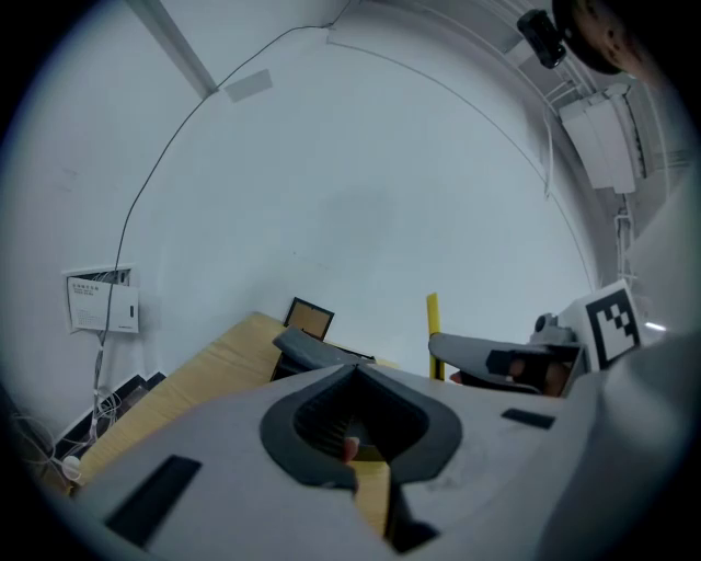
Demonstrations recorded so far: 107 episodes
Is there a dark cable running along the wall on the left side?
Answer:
Yes, there is.
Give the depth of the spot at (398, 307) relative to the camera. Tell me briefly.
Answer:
60.5 cm, roughly.
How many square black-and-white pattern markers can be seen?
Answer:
There is one black-and-white marker.
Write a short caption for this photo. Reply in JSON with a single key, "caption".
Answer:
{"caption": "Fisheye view past a gripper toward a tan surface and a plain pale wall"}
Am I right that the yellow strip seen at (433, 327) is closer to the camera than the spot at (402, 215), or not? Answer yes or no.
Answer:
yes
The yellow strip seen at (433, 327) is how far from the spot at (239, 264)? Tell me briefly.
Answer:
Straight line: 61.2 cm.
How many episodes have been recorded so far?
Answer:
So far, 107 episodes have been recorded.
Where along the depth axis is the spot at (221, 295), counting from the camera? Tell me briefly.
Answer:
Around 52.3 cm.
